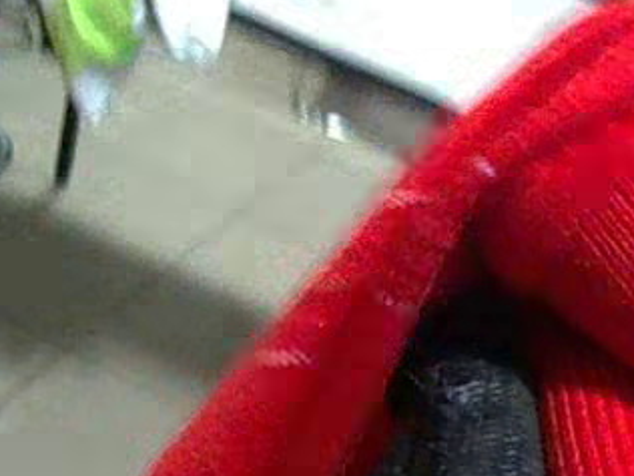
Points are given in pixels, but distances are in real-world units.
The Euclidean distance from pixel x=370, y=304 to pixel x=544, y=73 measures 0.025 m.
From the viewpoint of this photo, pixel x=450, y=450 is 0.062 m away.
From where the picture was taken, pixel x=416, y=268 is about 0.069 m away.
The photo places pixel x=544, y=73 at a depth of 0.069 m.
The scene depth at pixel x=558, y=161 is 0.067 m.
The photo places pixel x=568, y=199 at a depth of 0.065 m.
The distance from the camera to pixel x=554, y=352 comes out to 0.069 m.
